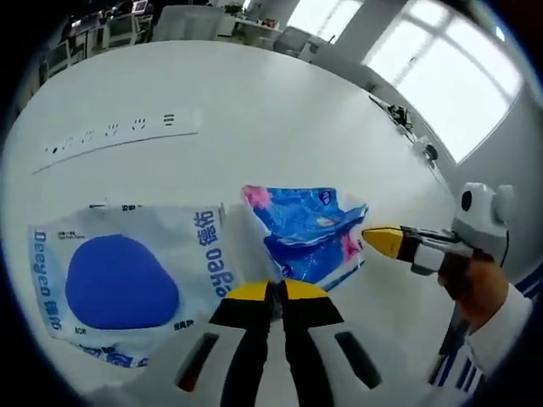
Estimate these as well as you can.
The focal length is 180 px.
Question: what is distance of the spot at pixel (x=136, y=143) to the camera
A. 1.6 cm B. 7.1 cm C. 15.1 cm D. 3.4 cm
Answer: C. 15.1 cm

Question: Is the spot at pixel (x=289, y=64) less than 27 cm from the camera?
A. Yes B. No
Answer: B. No

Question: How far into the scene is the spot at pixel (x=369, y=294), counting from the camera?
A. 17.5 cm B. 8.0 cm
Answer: A. 17.5 cm

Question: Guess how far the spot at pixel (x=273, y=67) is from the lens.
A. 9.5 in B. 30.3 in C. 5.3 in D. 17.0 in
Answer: D. 17.0 in

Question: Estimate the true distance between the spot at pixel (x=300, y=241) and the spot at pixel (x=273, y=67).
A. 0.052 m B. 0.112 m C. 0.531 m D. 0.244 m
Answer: C. 0.531 m

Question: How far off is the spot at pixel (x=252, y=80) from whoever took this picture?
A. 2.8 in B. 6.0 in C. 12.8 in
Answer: C. 12.8 in

